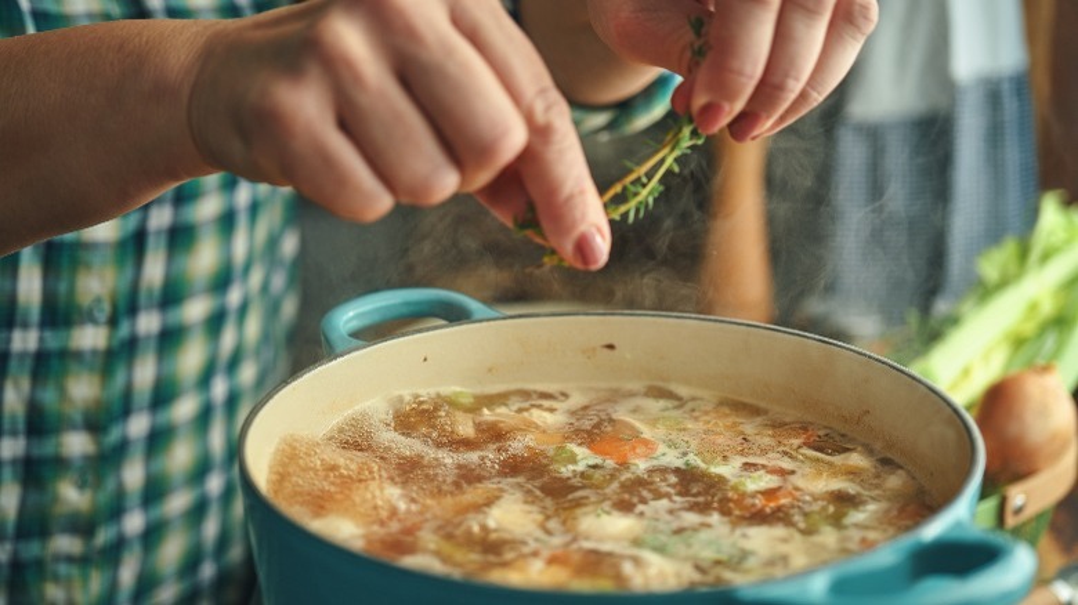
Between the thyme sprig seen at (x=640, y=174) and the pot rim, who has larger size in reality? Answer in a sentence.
In reality, between the thyme sprig seen at (x=640, y=174) and the pot rim, the bigger object is the pot rim.
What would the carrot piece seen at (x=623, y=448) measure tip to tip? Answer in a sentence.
Judging from the image, the carrot piece seen at (x=623, y=448) is about 2.7 centimetres long.
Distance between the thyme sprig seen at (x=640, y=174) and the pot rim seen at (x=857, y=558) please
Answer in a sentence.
A string stretched from the thyme sprig seen at (x=640, y=174) to the pot rim seen at (x=857, y=558) would measure 20.1 centimetres.
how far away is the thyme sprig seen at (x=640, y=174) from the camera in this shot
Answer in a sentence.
From the viewpoint of this photo, the thyme sprig seen at (x=640, y=174) is 66.2 centimetres away.
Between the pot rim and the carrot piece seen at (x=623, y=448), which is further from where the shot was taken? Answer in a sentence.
Given the carrot piece seen at (x=623, y=448) and the pot rim, the farther one from the lens is the carrot piece.
